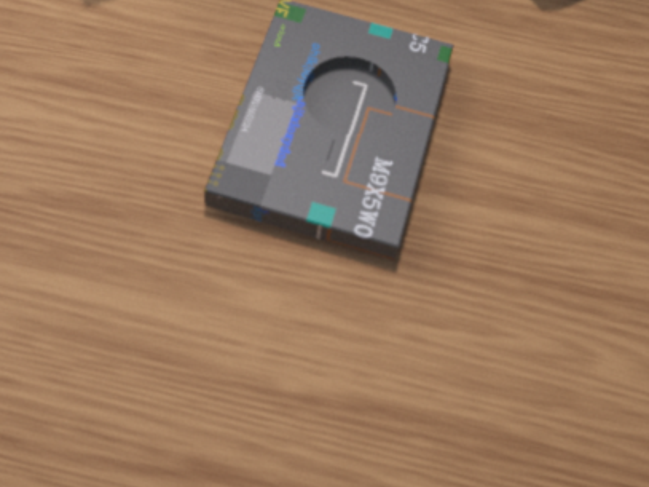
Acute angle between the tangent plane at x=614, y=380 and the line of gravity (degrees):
90
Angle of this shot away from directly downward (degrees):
26
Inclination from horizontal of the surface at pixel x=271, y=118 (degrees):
0
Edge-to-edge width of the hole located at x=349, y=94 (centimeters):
3
